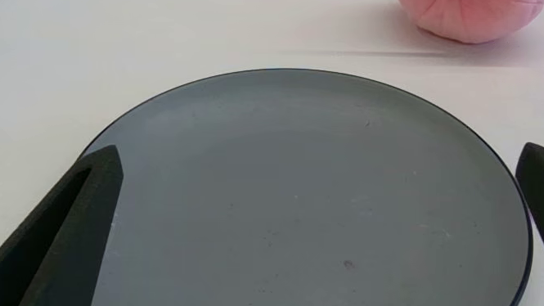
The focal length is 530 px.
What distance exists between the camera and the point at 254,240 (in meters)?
0.253

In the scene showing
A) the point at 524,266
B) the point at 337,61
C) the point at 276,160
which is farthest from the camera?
the point at 337,61

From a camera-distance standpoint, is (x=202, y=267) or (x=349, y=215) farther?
(x=349, y=215)

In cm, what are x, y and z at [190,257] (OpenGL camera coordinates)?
(-3.8, -4.9, -24.3)

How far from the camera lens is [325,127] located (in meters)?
0.319

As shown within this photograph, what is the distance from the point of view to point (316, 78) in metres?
0.343

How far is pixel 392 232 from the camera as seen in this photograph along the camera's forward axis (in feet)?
0.838

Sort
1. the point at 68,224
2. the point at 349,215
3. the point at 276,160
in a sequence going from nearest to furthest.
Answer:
the point at 68,224, the point at 349,215, the point at 276,160

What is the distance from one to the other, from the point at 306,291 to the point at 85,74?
250 mm

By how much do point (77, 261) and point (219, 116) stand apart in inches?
9.16

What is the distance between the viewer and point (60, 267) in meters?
0.084

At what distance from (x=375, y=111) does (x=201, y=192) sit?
119 mm

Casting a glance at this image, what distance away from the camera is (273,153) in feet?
0.995

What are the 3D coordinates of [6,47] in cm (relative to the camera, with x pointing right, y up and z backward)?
(-20.9, 8.3, -42.5)

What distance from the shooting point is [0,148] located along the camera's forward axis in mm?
322

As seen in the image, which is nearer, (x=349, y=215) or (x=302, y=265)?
(x=302, y=265)

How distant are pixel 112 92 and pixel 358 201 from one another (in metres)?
0.196

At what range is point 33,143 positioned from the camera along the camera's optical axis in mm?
325

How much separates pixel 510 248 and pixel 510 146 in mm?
108

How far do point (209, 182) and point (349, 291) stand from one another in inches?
3.88

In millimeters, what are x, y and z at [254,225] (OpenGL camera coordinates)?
(-9, -36, -260)

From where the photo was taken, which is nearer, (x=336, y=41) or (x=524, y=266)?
(x=524, y=266)

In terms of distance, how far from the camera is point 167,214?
0.866 feet
